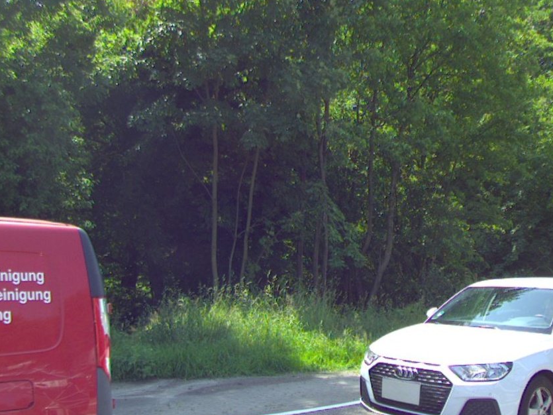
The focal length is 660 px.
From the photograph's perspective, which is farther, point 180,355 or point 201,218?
point 201,218

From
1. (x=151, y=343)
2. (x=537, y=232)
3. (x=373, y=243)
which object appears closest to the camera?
(x=151, y=343)

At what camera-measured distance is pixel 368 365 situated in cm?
624

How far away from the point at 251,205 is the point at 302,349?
26.0ft

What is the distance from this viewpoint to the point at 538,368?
5.56 m

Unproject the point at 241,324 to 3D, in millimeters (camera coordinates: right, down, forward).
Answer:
(-595, 1903, 10940)

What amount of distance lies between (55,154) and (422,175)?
46.6ft

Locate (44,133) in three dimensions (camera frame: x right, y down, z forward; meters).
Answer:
(-4.46, -1.35, 12.58)

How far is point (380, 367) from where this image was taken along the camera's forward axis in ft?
20.3

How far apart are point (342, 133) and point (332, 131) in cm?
76

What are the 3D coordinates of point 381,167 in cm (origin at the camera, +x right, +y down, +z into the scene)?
(345, -125, 2216)

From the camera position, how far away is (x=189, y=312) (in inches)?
435

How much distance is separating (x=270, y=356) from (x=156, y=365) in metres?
1.75

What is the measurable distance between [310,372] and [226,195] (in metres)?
10.4

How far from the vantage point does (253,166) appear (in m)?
19.5

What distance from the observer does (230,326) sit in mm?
10838

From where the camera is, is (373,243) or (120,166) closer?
(120,166)

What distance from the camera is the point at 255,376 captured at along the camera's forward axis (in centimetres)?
904

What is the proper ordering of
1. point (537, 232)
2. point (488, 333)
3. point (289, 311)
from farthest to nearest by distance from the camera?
point (537, 232) > point (289, 311) > point (488, 333)

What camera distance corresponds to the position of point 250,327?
10.6 m

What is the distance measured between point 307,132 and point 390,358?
1026 centimetres

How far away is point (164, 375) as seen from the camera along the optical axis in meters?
8.99

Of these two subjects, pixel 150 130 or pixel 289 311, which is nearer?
pixel 289 311
